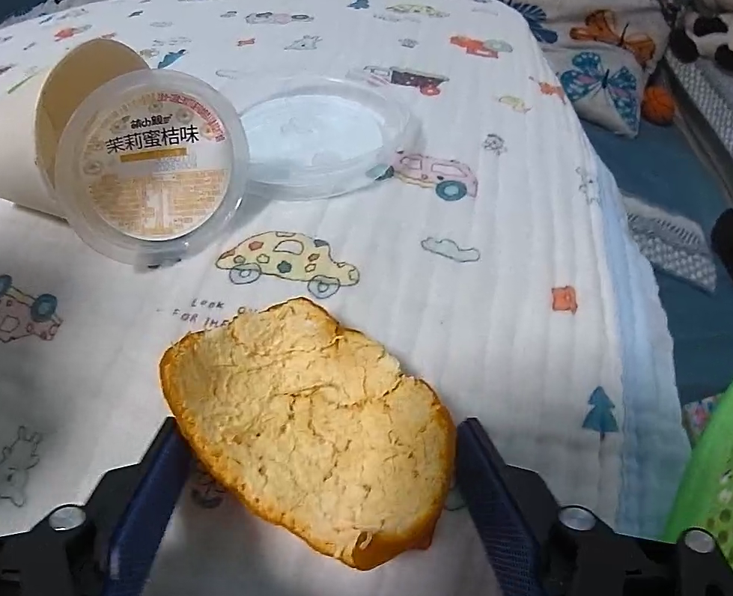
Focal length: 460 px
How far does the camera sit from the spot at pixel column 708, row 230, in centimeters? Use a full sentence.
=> The depth of the spot at pixel column 708, row 230 is 63.2 cm.
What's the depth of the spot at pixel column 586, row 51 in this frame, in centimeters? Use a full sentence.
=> Looking through the camera, the spot at pixel column 586, row 51 is about 77.9 cm away.
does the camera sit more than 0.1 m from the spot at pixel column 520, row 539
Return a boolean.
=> False
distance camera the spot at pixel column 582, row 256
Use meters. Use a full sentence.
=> The spot at pixel column 582, row 256 is at a depth of 0.165 m.
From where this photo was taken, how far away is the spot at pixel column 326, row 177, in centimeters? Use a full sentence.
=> The spot at pixel column 326, row 177 lies at roughly 18.6 cm from the camera.
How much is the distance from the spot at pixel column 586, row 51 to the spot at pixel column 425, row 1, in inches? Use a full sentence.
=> The spot at pixel column 425, row 1 lies at a distance from the spot at pixel column 586, row 51 of about 25.7 in.
